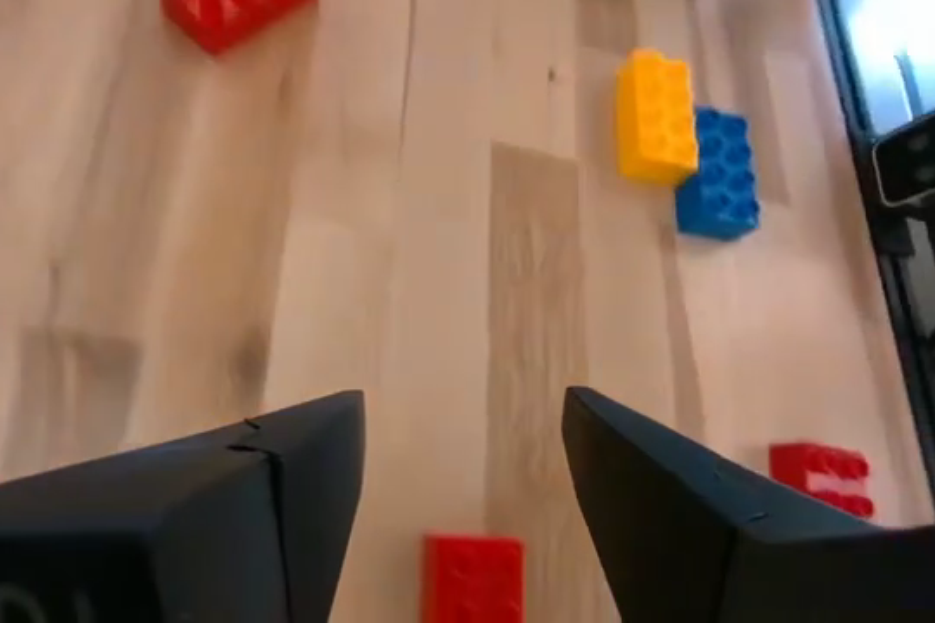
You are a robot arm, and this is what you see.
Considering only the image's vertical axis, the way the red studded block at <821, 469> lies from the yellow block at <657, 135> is down.
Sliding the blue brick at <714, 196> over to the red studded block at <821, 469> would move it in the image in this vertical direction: down.
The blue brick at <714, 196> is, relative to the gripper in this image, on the right.
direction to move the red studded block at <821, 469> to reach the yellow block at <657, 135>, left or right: left
